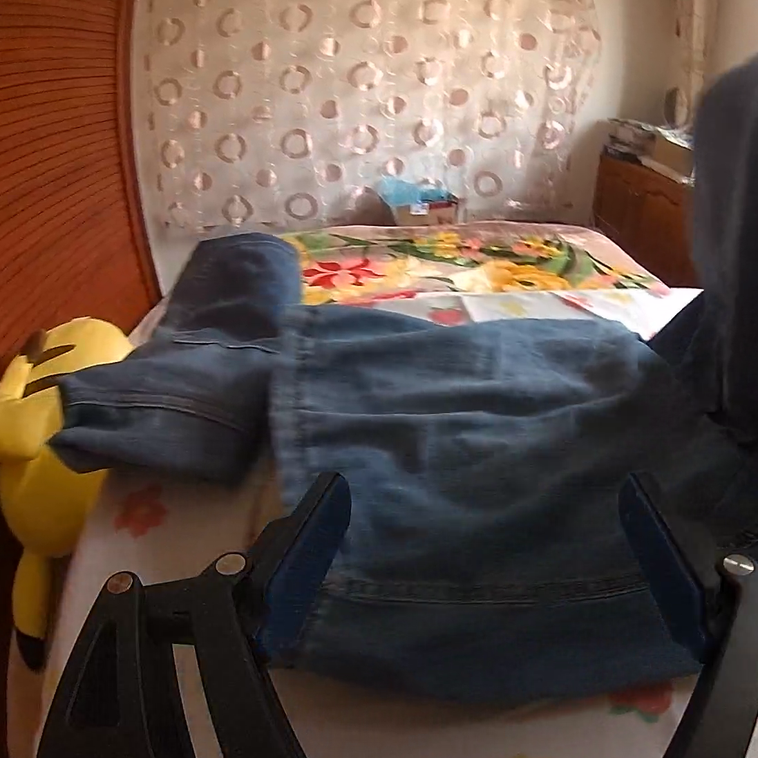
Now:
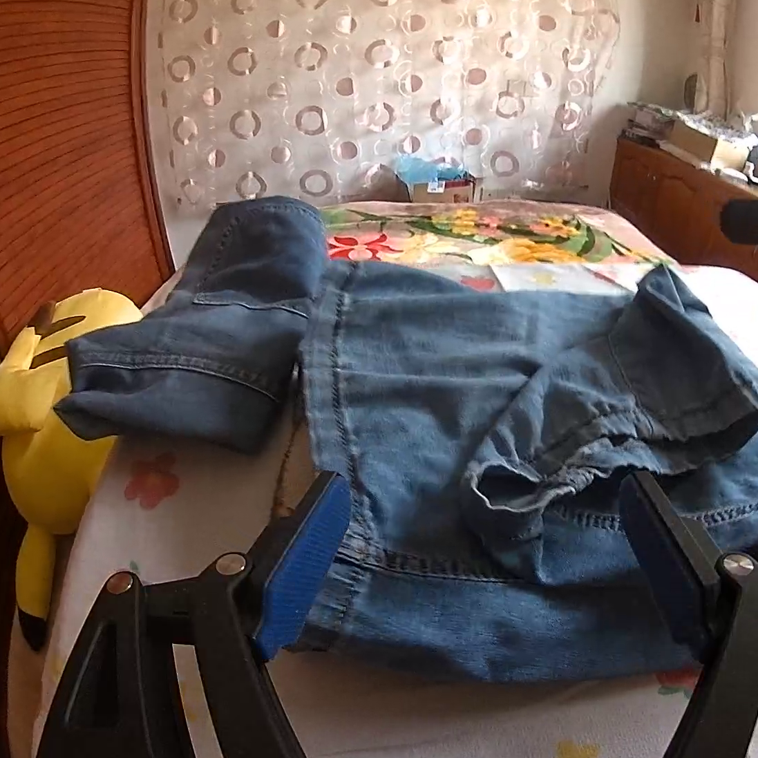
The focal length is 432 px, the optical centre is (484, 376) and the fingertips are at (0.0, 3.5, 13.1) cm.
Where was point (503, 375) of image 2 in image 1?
[461, 410]
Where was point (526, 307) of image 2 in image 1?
[486, 341]
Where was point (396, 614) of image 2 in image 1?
[357, 635]
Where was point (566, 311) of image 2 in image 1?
[530, 342]
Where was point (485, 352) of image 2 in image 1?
[443, 387]
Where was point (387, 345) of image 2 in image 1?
[350, 385]
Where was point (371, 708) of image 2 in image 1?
[336, 721]
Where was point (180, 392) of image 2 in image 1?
[163, 429]
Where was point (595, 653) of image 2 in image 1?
[549, 674]
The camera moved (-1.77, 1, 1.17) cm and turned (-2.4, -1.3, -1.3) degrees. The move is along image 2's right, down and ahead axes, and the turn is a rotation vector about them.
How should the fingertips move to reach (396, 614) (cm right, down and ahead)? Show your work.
Same point in image 1: (357, 635)
Lens distortion: too large to triangulate
Depth ≈ 12.5 cm
Right of the camera ≈ -2.9 cm
Down from the camera ≈ 7.9 cm
Offset = (right, down, depth) − fingertips = (-2.9, 7.9, 12.5) − (0.0, 3.5, 13.1) = (-2.9, 4.4, -0.6) cm
Is that point where the fingertips would close? no
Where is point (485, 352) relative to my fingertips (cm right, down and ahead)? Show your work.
Same point in image 1: (443, 387)
Lens distortion: small
With the camera's turn undone = (443, 387) rotated by (2.4, 1.3, 1.3) degrees = (453, 368)
Shift in x = 453 − 485 = -32 px
Pixels from centre = 453 − 484 = -31 px
Depth = (focal length × move right − pixels from centre × move ahead) / shift = (432 × (-1.77) − (-31) × 1.17) / (-32) = (-764.64 − (-36.27)) / (-32) = -728.37 / (-32) = 22.8 cm
Right of the camera = (x − centre x) × depth / focal length = (485 − 484) × 22.8 / 432 = 0.1 cm
Down from the camera = (y − centre y) × depth / focal length = (352 − 376) × 22.8 / 432 = -1.3 cm
Offset = (right, down, depth) − fingertips = (0.1, -1.3, 22.8) − (0.0, 3.5, 13.1) = (0.1, -4.8, 9.7) cm
Is that point where the fingertips would close? no
